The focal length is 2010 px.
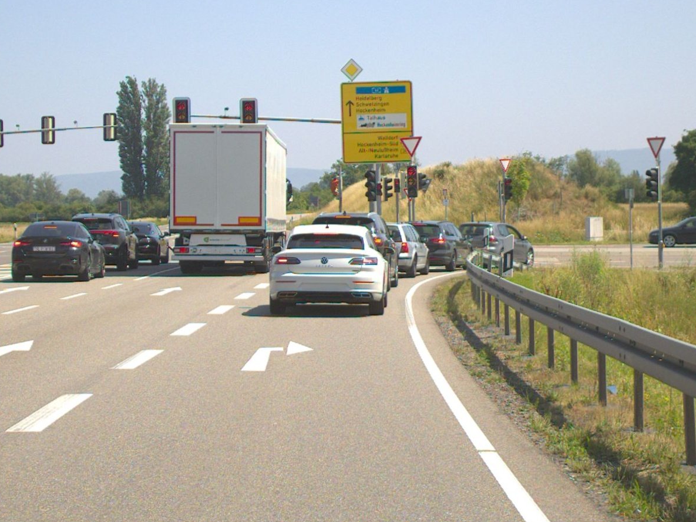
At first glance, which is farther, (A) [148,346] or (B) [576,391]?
(A) [148,346]

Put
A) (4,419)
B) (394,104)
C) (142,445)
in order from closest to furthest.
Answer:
(142,445), (4,419), (394,104)

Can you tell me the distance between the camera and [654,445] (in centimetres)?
1334

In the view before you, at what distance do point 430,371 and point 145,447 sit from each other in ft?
22.8

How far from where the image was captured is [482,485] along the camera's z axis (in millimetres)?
11591

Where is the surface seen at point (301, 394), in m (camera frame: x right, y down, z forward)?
(-0.41, 1.14, 17.39)

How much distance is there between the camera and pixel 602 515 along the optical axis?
10505 mm

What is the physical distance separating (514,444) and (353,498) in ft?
9.37

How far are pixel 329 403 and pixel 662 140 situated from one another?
53848 mm

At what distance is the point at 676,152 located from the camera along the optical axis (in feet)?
225

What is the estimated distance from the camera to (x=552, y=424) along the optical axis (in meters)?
15.0

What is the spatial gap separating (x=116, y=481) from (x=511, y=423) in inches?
172

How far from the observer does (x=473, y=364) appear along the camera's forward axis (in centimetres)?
2125

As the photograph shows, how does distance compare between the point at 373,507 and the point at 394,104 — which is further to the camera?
the point at 394,104

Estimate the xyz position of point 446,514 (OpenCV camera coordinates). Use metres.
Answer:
(0.51, 1.30, 10.36)

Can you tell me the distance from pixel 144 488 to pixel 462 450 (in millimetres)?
2774

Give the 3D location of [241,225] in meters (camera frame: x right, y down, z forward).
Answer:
(-2.80, -0.93, 52.66)

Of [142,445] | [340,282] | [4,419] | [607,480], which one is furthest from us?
[340,282]

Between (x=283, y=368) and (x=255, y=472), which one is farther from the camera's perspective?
(x=283, y=368)

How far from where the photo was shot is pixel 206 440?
1384 centimetres

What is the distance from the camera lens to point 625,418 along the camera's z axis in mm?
15625

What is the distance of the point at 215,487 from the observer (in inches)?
451

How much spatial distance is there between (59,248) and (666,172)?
27.8 m
